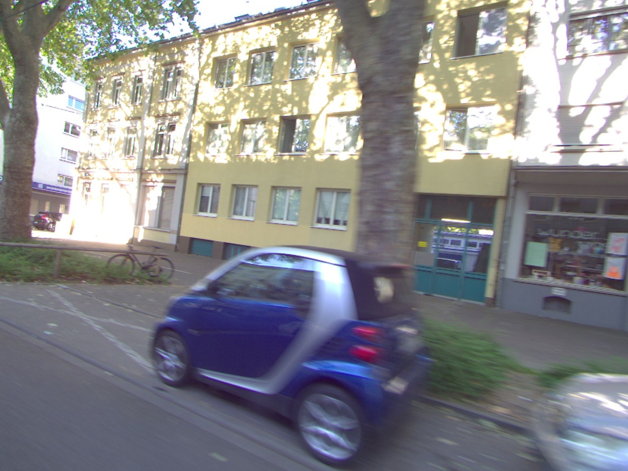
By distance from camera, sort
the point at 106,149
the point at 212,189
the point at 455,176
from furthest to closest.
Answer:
1. the point at 106,149
2. the point at 212,189
3. the point at 455,176

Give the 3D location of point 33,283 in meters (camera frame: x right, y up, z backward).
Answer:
(-6.05, -0.99, -8.01)

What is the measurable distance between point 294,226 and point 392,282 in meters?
15.3

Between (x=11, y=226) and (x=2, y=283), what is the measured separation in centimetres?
424

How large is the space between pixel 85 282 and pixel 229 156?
1328 centimetres

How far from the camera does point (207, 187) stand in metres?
22.0

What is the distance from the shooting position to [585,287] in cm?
1324

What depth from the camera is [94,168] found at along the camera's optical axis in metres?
27.2

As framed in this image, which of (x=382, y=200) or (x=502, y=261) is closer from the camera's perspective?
(x=382, y=200)

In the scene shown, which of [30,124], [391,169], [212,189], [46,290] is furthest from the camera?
[212,189]

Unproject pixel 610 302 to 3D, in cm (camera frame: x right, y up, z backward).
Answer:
(941, -205, -1281)

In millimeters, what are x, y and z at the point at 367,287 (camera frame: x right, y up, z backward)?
(414, -394, -3033)

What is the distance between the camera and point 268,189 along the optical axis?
768 inches

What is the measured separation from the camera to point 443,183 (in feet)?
50.8

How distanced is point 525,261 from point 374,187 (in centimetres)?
1194

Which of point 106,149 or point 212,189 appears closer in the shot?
point 212,189

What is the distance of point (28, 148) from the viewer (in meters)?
10.9

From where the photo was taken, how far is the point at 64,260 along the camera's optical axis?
364 inches

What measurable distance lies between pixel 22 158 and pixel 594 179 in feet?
57.1

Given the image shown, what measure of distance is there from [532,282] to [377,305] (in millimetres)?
12987

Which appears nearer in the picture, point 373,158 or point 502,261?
point 373,158

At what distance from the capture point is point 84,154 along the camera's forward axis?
1107 inches

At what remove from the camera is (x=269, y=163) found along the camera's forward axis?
19593 mm
